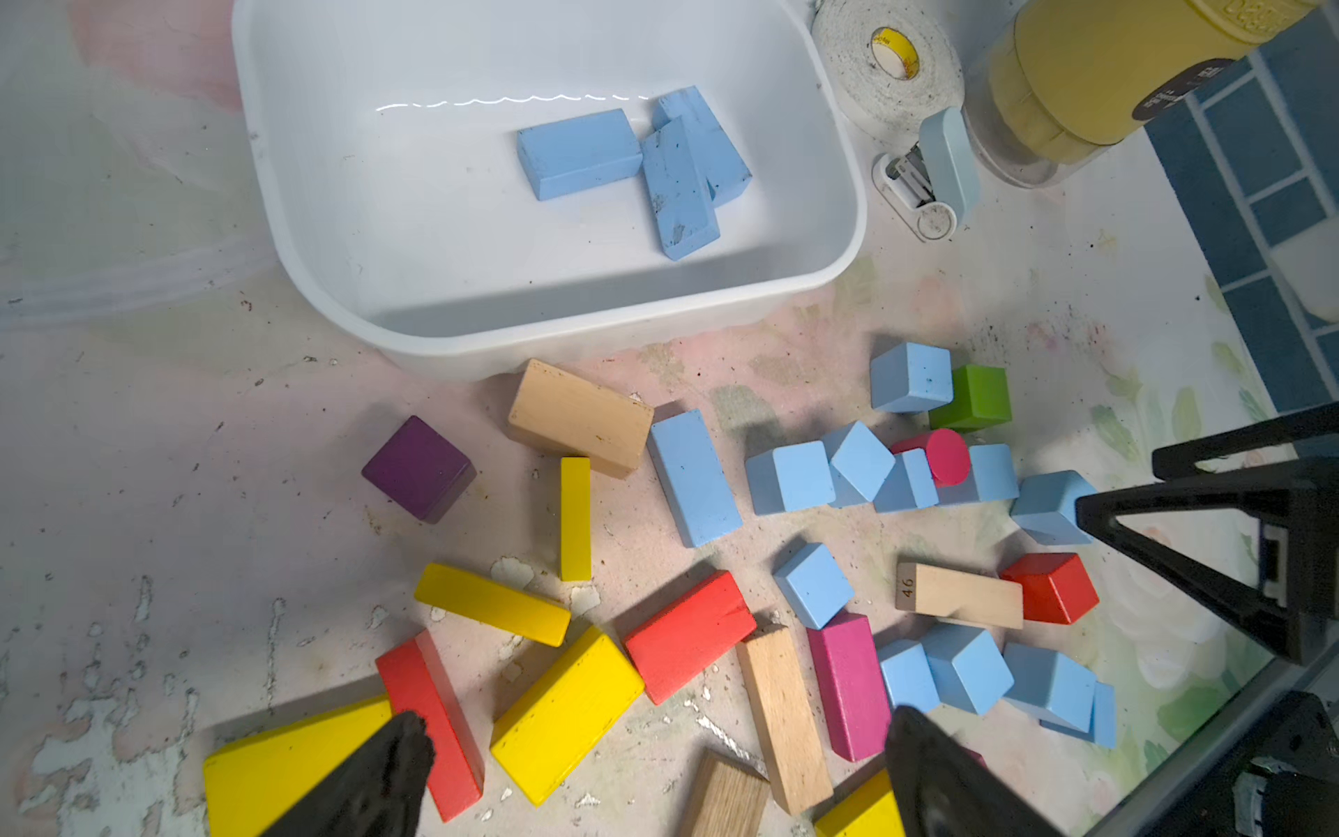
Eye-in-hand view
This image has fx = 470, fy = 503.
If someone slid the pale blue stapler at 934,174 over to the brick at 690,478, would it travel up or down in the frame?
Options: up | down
down
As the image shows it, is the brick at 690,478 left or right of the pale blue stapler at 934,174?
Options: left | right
left
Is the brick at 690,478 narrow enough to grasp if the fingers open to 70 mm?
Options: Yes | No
Yes
